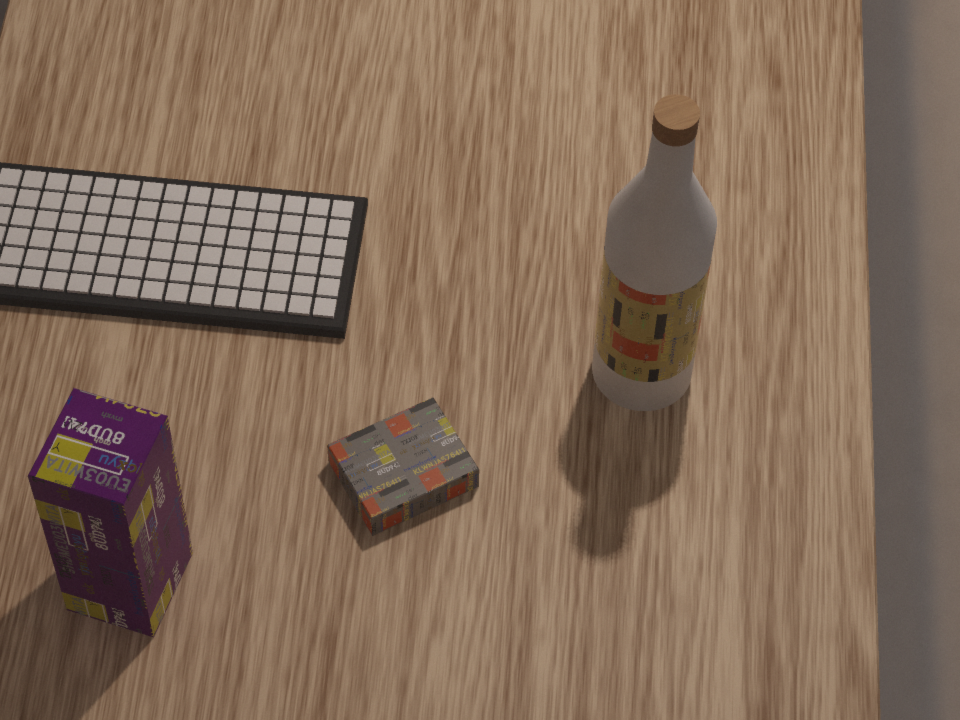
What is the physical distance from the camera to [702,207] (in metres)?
1.532

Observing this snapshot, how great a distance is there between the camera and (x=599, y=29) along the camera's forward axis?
1.905m

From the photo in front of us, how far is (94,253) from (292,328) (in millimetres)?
169

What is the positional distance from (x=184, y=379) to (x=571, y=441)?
0.296 metres

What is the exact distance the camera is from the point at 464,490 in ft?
5.397

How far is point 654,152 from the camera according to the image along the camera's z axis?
148.5 centimetres

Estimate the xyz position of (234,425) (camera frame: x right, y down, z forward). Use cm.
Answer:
(-18.3, 4.9, 167.9)

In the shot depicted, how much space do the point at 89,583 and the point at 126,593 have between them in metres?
0.028

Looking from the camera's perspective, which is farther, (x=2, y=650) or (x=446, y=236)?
(x=446, y=236)

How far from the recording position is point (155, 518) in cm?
150.3

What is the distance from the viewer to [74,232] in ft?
5.772

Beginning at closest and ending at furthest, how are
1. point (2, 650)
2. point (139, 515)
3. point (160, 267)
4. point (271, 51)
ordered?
point (139, 515), point (2, 650), point (160, 267), point (271, 51)

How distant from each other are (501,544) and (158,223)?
1.259 feet

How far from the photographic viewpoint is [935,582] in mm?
1595

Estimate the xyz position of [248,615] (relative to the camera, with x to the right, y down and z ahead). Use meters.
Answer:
(-0.163, 0.180, 1.591)

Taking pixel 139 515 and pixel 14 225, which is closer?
pixel 139 515

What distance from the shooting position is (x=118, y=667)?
1.567m
